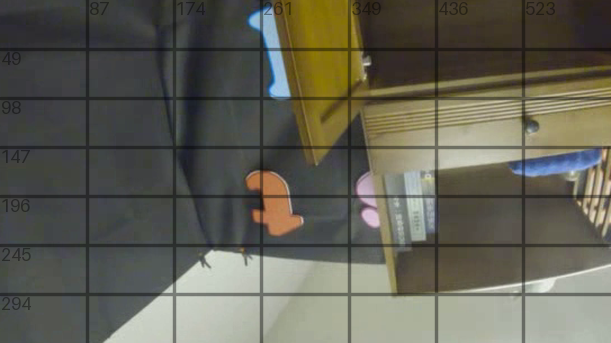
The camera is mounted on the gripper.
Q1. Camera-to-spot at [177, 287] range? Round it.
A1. 58in

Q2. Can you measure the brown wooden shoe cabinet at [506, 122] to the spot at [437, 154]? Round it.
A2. 5in

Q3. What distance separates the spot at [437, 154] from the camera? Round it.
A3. 23in

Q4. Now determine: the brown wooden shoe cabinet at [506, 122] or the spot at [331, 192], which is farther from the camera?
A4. The spot at [331, 192]

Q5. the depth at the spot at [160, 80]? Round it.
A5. 45in

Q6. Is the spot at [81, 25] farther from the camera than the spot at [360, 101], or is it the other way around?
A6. The spot at [81, 25]

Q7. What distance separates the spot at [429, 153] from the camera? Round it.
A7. 23in

